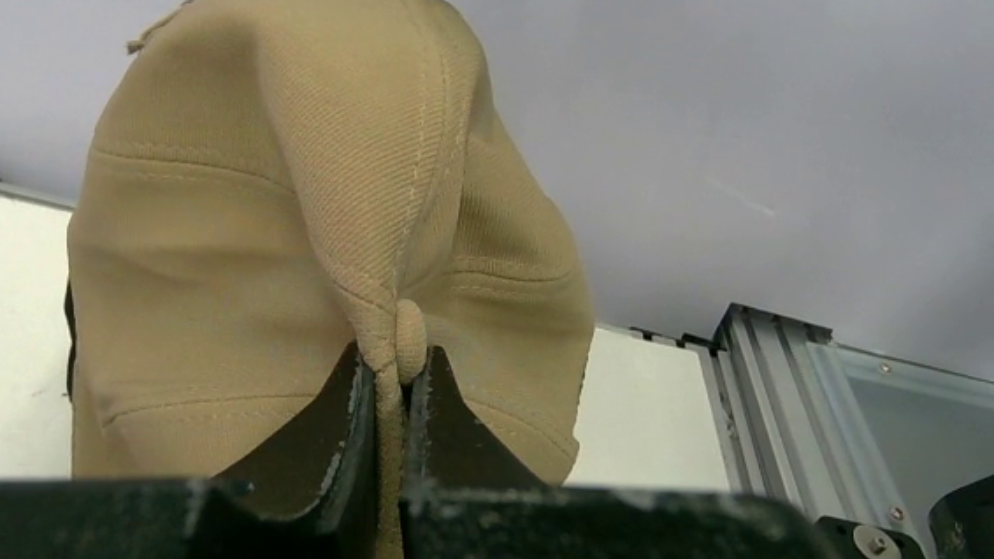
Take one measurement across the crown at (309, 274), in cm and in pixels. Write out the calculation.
Physical size ≈ 15.0 cm
Endpoints: (98, 122), (572, 464)
Size in the image = √((572 - 98)² + (464 - 122)²) = 584 px
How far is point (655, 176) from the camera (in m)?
0.552
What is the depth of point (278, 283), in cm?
15.1
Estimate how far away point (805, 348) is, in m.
0.604
